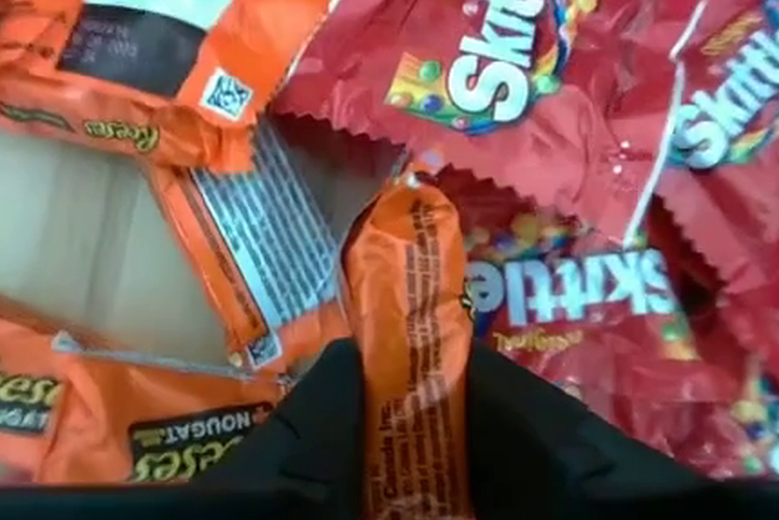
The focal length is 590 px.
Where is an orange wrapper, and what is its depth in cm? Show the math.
Position in the image: (406, 250)
Edge pixels: (367, 381), (465, 374)
Span in pixels = sqrt((465 - 367)^2 + (381 - 374)^2) = 98 px
Actual span ≈ 1.5 cm
Depth = focal length * actual span / span in pixels = 590 * 1.5 / 98 = 9.0 cm
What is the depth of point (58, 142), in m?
0.14
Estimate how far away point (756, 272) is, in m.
0.13
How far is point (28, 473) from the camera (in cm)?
14.0
